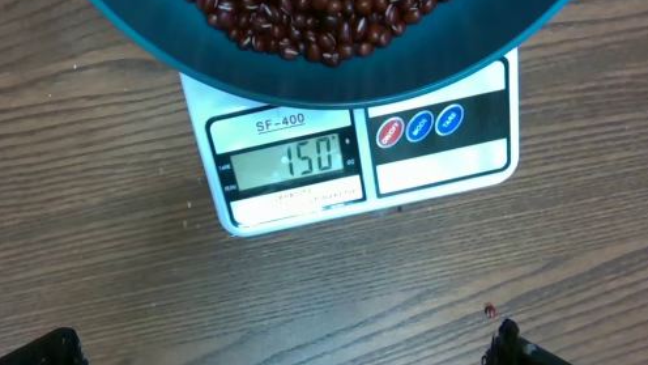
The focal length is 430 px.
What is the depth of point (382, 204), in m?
0.215
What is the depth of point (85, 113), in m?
0.214
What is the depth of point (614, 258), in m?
0.241
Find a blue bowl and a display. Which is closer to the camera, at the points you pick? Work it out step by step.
Blue bowl: pixel (507, 0), depth ≈ 13.3 cm
Display: pixel (307, 157), depth ≈ 20.5 cm
Compare the depths: 13.3 < 20.5
Closer: blue bowl
